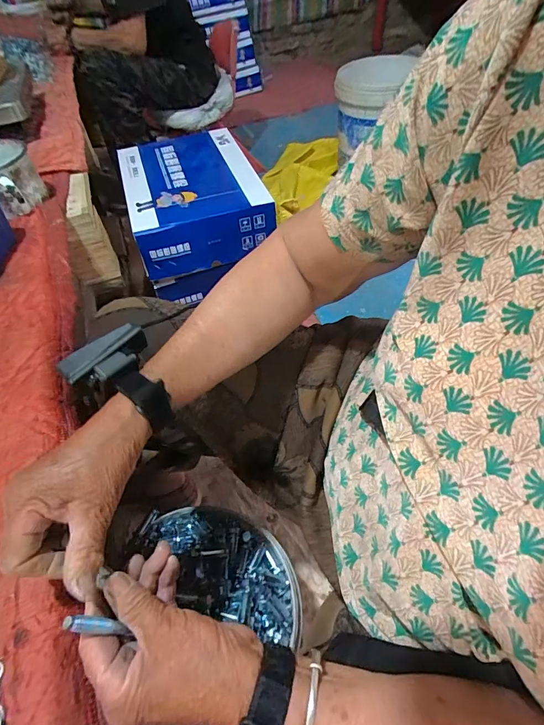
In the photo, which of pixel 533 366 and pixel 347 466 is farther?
pixel 347 466

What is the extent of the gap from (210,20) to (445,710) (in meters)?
2.716

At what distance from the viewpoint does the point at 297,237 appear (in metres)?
0.363

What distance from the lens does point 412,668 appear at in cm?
27.5

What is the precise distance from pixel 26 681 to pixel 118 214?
159.2 cm

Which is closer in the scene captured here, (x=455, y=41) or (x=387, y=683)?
(x=455, y=41)

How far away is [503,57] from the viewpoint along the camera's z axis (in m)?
0.181

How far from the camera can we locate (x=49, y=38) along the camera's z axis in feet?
4.019

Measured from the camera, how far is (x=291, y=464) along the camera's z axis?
46.6 cm

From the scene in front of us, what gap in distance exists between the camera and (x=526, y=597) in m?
0.198

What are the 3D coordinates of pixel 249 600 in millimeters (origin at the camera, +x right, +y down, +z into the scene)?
(-29, 297, 479)

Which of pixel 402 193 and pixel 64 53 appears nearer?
pixel 402 193

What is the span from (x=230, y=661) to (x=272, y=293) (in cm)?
27.9

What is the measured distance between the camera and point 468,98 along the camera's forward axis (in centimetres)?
20.7

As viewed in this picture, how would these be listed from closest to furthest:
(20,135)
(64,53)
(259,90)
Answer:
(20,135)
(64,53)
(259,90)

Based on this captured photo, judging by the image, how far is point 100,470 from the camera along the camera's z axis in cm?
26.9

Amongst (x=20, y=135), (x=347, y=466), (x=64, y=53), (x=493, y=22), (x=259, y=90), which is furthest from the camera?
(x=259, y=90)

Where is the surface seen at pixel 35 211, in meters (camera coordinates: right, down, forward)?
(-0.371, -0.236, 0.602)

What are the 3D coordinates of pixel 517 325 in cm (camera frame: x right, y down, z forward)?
(13.8, -2.1, 21.7)

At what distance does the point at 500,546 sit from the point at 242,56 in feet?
8.627

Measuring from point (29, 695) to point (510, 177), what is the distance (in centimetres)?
44.3

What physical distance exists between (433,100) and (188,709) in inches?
15.01

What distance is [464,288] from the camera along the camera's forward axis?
0.240 m
